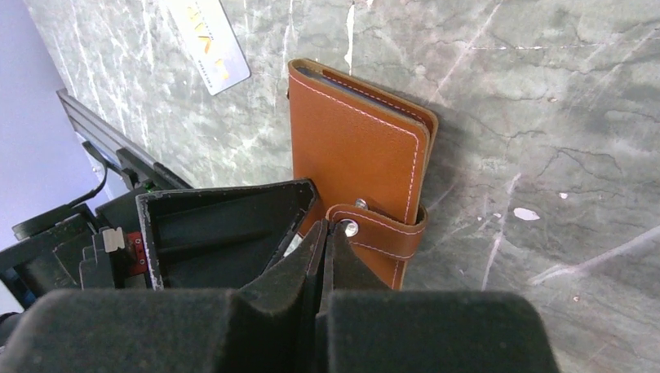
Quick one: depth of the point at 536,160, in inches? 4.5 inches
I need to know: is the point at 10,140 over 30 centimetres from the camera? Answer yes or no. yes
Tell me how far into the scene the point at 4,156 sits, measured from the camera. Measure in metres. 0.524 metres
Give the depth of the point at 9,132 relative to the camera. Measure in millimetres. 518 millimetres
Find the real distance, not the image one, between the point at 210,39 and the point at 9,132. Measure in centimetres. 49.9 centimetres
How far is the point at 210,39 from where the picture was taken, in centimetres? 20.8 centimetres
